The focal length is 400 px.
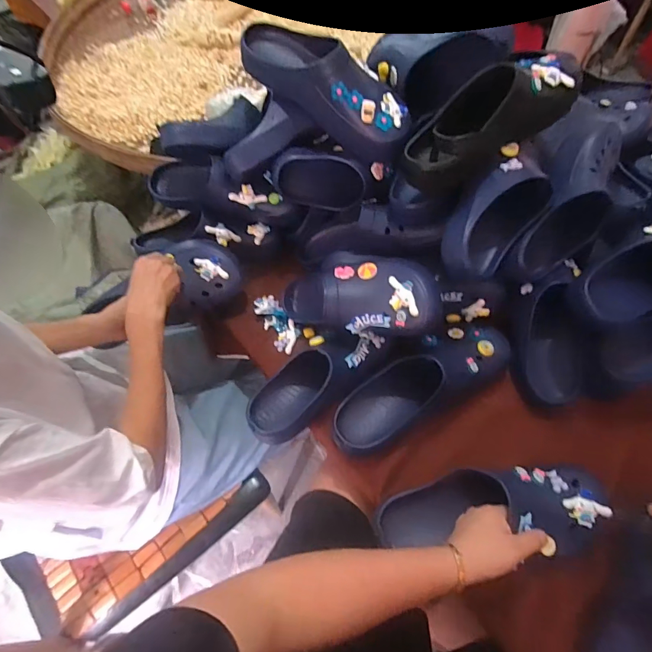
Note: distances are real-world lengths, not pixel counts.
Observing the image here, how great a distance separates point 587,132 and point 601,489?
0.51m

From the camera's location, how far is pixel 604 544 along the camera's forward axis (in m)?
0.51

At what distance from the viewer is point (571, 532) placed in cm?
49.3

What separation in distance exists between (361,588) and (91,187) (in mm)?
1633

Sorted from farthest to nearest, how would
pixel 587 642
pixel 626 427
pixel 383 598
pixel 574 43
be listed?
pixel 574 43 > pixel 626 427 > pixel 587 642 > pixel 383 598

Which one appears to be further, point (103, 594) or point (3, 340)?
point (103, 594)

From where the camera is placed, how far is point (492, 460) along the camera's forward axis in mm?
595

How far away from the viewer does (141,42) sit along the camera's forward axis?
1.17 meters

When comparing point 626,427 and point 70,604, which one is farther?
point 70,604

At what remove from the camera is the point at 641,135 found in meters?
0.79

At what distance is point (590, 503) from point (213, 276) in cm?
62.6

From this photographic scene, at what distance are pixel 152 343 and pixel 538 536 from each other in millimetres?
537

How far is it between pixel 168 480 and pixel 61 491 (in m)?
0.28

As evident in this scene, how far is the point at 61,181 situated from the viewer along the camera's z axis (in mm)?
1457

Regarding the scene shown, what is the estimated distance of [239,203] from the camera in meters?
0.71

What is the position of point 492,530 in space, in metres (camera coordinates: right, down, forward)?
(0.187, 0.230, 0.450)

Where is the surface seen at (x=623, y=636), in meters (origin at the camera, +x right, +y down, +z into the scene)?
(0.346, 0.360, 0.464)

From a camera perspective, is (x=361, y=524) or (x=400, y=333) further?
(x=361, y=524)

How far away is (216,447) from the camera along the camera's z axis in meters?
0.72

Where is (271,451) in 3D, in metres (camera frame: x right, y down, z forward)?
(-0.109, 0.253, 0.805)

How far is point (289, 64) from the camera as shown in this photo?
63.7 centimetres

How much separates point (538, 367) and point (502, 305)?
0.11 m

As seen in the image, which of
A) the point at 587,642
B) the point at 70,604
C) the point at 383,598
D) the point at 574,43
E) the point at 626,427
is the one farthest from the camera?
the point at 574,43
